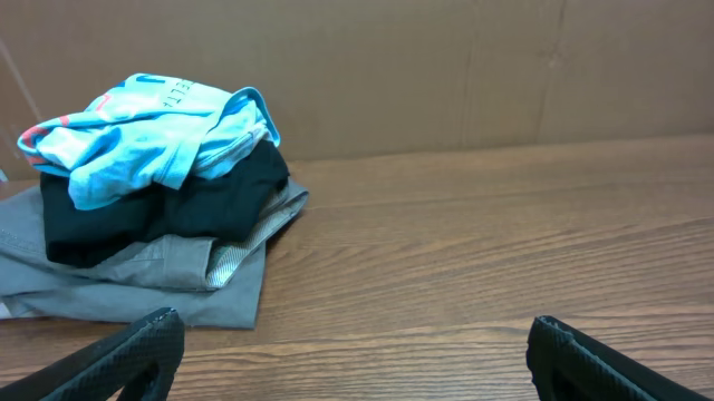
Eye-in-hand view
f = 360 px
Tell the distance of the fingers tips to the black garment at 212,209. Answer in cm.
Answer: Roughly 25.6 centimeters.
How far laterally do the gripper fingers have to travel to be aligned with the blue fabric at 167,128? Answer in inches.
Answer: 7.1 inches left.
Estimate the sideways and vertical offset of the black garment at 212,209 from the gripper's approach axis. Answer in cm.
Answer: 12.7 centimeters left and 7.5 centimeters down.
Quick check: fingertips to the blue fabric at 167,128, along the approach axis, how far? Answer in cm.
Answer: Roughly 26.5 centimeters.
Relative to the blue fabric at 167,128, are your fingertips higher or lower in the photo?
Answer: Lower.
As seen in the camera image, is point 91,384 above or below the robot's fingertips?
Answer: Below.
